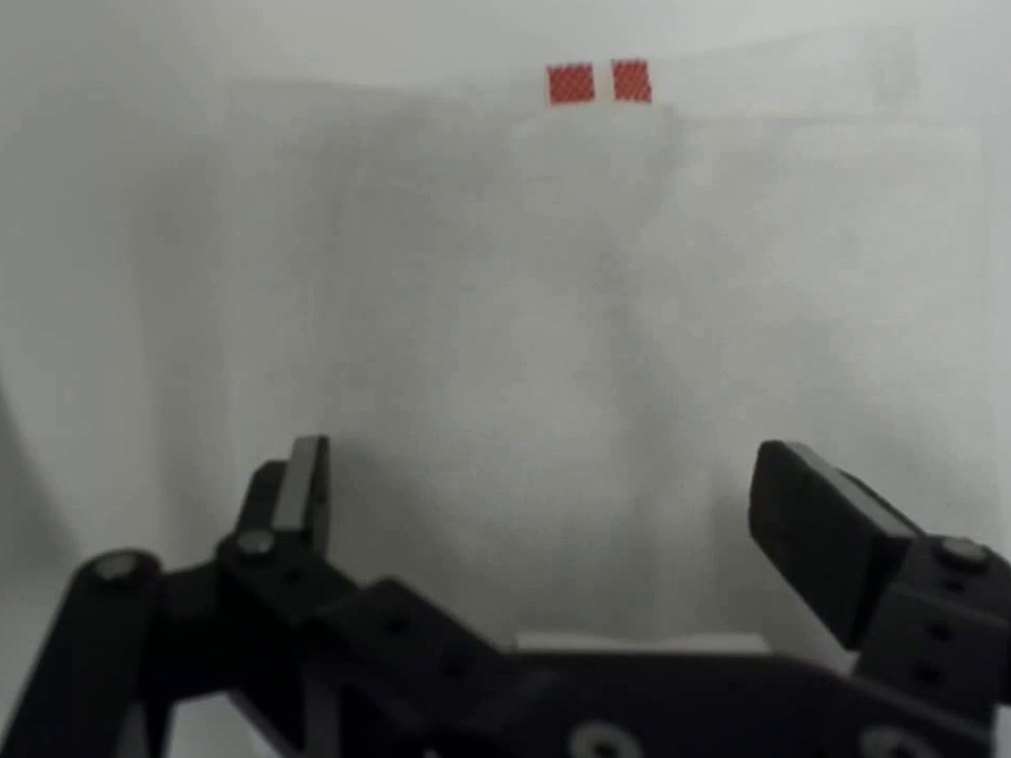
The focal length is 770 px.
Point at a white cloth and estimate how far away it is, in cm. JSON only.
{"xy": [562, 298], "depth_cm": 17.7}
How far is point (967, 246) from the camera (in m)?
0.18
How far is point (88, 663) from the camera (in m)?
0.09
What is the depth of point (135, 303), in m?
0.18
